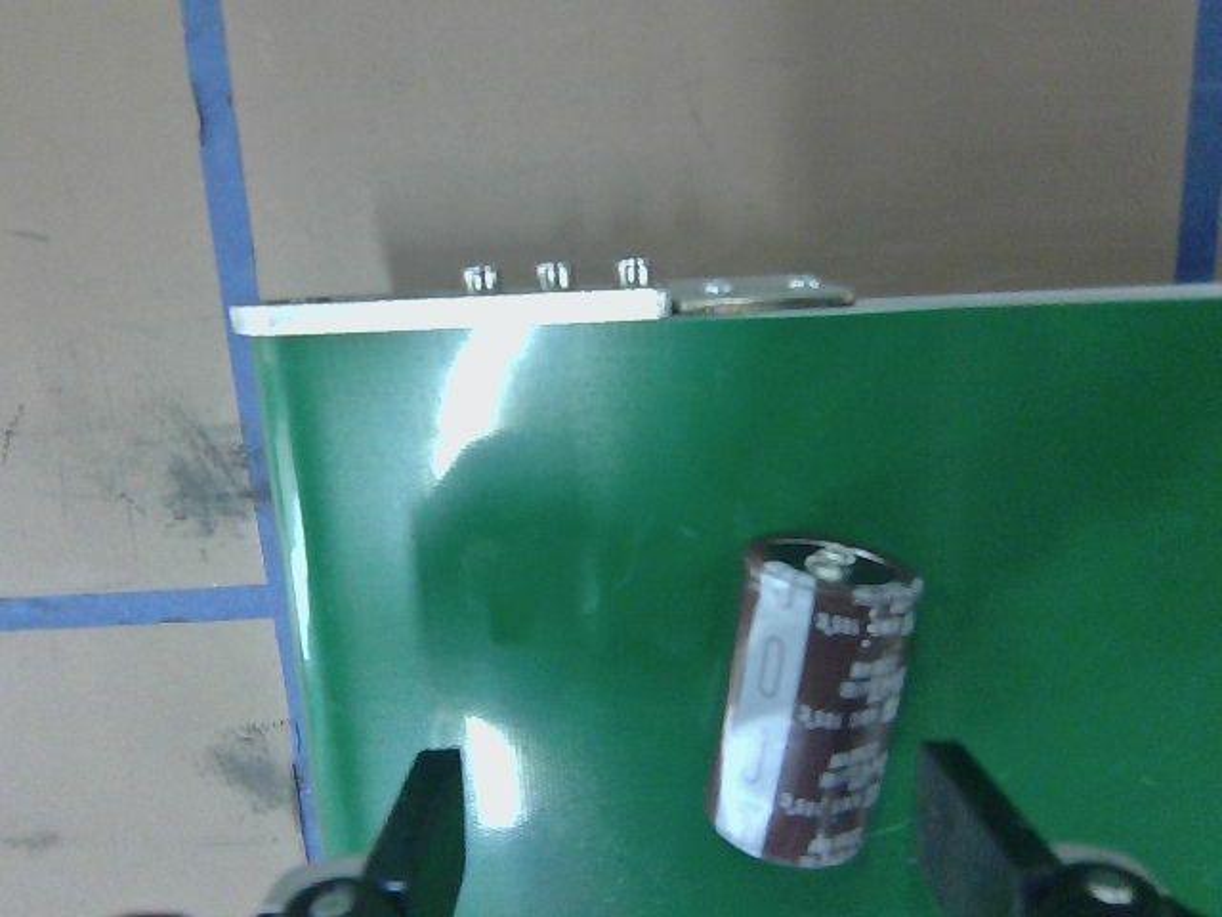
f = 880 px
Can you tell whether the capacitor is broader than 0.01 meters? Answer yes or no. yes
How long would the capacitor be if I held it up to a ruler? roughly 0.066 meters
